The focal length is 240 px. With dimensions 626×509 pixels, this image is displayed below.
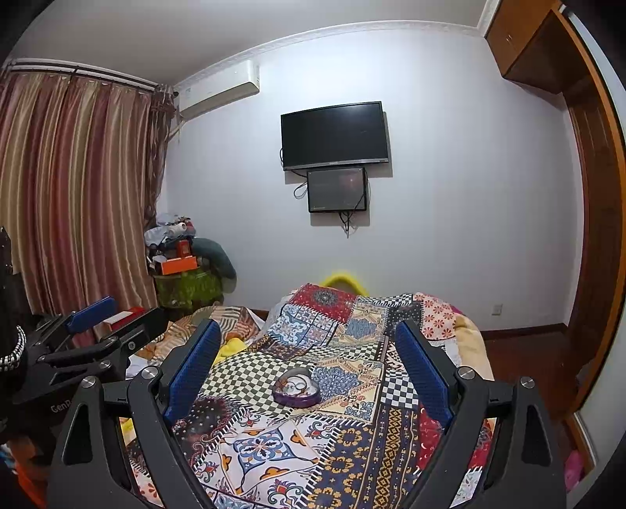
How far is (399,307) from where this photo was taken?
2.971 feet

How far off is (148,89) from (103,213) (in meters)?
1.36

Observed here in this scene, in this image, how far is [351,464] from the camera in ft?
0.80

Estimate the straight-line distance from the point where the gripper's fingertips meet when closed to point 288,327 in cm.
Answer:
70.4

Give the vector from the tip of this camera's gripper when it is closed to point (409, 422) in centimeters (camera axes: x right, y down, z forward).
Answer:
(19.4, 26.9, 21.7)

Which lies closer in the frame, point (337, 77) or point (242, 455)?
point (242, 455)

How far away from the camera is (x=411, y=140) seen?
4.457ft

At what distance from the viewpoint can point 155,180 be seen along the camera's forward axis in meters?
1.92

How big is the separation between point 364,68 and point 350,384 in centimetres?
190.5

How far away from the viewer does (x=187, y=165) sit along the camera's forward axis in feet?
6.47

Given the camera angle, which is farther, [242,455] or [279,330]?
[279,330]

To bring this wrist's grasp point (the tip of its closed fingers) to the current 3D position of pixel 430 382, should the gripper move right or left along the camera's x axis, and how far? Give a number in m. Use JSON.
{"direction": "right", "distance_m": 0.051}

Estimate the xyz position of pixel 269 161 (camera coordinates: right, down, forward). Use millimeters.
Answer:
(-267, -734, 1712)

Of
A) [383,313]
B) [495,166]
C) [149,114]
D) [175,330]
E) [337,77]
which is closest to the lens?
[383,313]

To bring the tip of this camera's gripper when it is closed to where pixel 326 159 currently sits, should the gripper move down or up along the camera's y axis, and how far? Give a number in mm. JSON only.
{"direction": "up", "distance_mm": 692}

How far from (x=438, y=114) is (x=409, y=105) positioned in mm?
214

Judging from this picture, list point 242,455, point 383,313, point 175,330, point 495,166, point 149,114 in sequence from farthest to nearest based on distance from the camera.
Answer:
point 149,114, point 495,166, point 175,330, point 383,313, point 242,455

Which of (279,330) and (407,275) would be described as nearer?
(279,330)

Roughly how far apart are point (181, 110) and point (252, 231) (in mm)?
1415

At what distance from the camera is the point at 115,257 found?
4.909ft

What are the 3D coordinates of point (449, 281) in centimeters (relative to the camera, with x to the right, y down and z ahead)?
(100.2, 15.8, 146.1)

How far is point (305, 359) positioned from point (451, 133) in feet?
5.31

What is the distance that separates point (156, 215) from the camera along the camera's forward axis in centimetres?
201.1

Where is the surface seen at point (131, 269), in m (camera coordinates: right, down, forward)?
(-1.419, 0.084, 1.616)

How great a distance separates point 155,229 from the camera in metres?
1.87

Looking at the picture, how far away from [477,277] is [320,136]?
1.46 metres

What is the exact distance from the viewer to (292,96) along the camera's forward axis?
1.55 m
